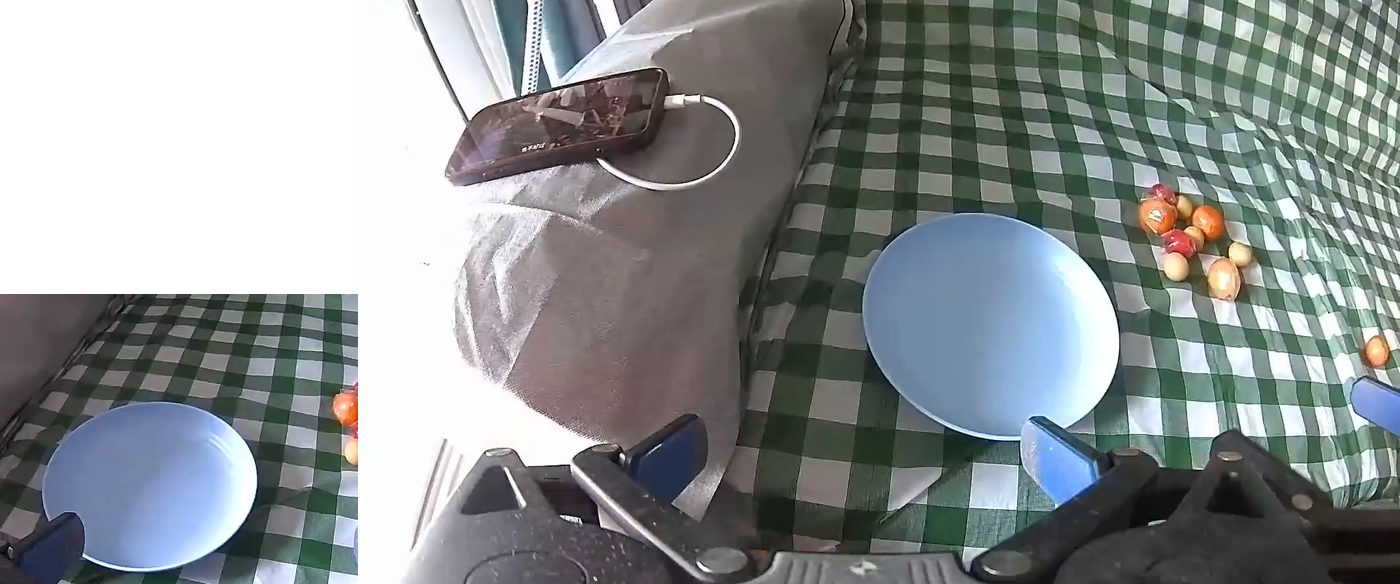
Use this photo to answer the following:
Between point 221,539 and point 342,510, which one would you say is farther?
point 342,510

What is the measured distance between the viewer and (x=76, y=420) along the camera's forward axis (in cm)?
46.5

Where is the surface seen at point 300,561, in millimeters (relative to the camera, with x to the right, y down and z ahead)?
(99, 102, 322)

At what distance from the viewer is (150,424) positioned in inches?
17.01

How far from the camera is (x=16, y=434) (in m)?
0.449

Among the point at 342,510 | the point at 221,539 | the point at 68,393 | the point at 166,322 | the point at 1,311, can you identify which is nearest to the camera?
the point at 221,539

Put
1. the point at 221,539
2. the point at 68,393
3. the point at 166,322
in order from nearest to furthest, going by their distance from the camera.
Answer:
the point at 221,539
the point at 68,393
the point at 166,322

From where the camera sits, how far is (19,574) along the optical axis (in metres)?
0.079

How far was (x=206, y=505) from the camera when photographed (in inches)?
14.37

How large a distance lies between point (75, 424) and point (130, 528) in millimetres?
157

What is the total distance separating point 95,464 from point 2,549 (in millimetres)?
318

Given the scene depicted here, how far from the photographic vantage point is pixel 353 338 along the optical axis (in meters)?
0.538

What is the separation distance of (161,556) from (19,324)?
11.74 inches

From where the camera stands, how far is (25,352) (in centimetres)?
44.4

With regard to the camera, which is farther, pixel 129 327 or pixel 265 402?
pixel 129 327

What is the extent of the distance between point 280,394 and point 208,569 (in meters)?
0.236

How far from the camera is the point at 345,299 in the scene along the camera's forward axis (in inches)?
22.42

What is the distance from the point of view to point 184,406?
0.433 meters

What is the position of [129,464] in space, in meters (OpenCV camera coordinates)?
(-0.049, 0.025, 0.408)

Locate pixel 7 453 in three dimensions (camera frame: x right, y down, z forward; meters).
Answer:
(-0.189, 0.017, 0.429)

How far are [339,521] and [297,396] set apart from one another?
17.5 centimetres

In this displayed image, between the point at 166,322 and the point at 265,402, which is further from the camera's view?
the point at 166,322

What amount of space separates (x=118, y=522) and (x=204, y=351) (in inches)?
10.86
